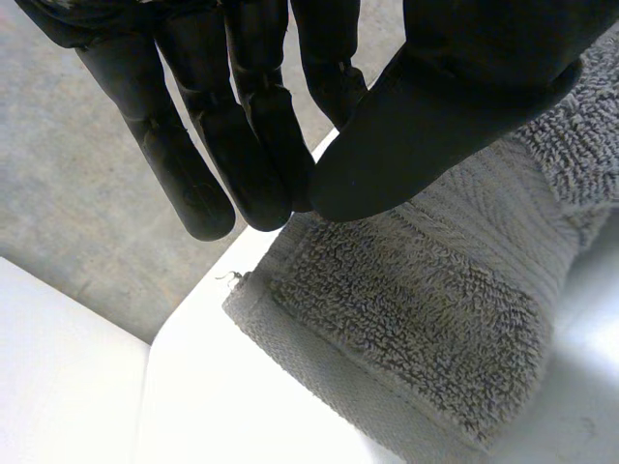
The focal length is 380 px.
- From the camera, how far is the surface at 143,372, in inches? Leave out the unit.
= 21.8
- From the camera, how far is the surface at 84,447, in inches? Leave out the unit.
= 14.9
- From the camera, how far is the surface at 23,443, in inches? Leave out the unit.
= 13.4
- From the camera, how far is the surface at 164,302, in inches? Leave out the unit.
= 25.5
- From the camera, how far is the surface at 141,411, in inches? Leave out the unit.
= 18.5
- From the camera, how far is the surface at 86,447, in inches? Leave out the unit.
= 14.9
